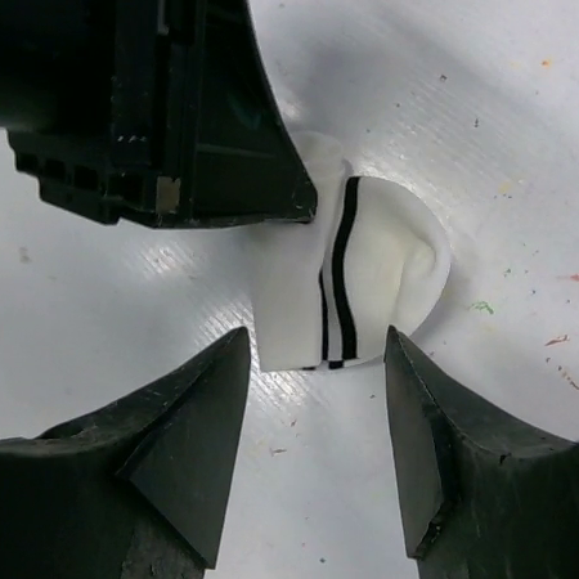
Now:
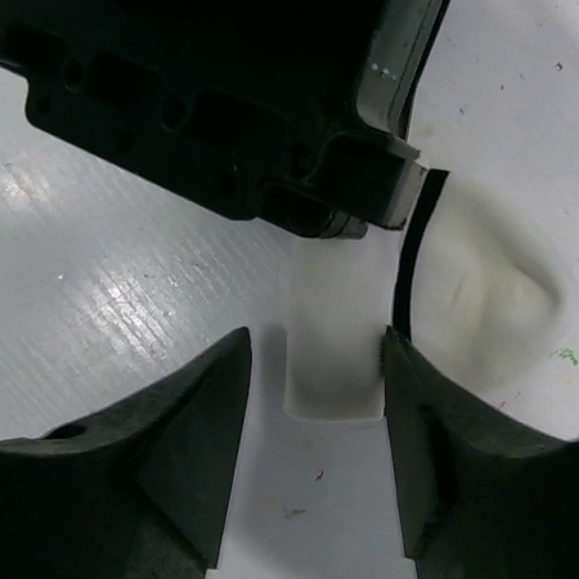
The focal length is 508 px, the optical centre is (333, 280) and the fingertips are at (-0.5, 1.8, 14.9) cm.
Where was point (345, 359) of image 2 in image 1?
[293, 328]
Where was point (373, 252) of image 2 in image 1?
[302, 246]
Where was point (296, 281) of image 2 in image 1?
[250, 278]
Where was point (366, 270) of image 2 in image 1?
[294, 260]
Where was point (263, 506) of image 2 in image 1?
[252, 449]
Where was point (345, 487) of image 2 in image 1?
[313, 429]
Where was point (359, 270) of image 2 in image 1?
[289, 261]
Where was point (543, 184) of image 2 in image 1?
[442, 171]
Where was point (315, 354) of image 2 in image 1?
[272, 327]
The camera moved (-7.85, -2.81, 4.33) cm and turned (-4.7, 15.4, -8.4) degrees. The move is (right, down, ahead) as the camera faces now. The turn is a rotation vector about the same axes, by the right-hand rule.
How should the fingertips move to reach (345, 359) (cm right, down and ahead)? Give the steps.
In image 1: (293, 328)
Lens distortion: small
With the camera's turn undone = (293, 328) rotated by (4.7, -15.4, 8.4) degrees = (146, 271)
Shift in x = 146 - 345 = -199 px
Pixels from centre = 146 - 333 = -187 px
Depth = (focal length · move right - pixels from centre · move ahead) / shift = (508 · (-7.85) - (-187) · 4.33) / (-199) = (-3987.8 - (-809.71)) / (-199) = -3178.09 / (-199) = 16.0 cm
Right of the camera = (x - centre x) · depth / focal length = (345 - 333) · 16.0 / 508 = 0.4 cm
Down from the camera = (y - centre y) · depth / focal length = (359 - 280) · 16.0 / 508 = 2.5 cm
Offset = (right, down, depth) - fingertips = (0.4, 2.5, 16.0) - (-0.5, 1.8, 14.9) = (0.9, 0.7, 1.1) cm
Between the fingers? maybe
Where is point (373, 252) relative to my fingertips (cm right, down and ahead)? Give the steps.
In image 1: (302, 246)
Lens distortion: small
With the camera's turn undone = (302, 246) rotated by (4.7, -15.4, 8.4) degrees = (168, 186)
Shift in x = 168 - 373 = -205 px
Pixels from centre = 168 - 333 = -165 px
Depth = (focal length · move right - pixels from centre · move ahead) / shift = (508 · (-7.85) - (-165) · 4.33) / (-205) = (-3987.8 - (-714.45)) / (-205) = -3273.35 / (-205) = 16.0 cm
Right of the camera = (x - centre x) · depth / focal length = (373 - 333) · 16.0 / 508 = 1.3 cm
Down from the camera = (y - centre y) · depth / focal length = (252 - 280) · 16.0 / 508 = -0.9 cm
Offset = (right, down, depth) - fingertips = (1.3, -0.9, 16.0) - (-0.5, 1.8, 14.9) = (1.8, -2.7, 1.1) cm
Between the fingers? no
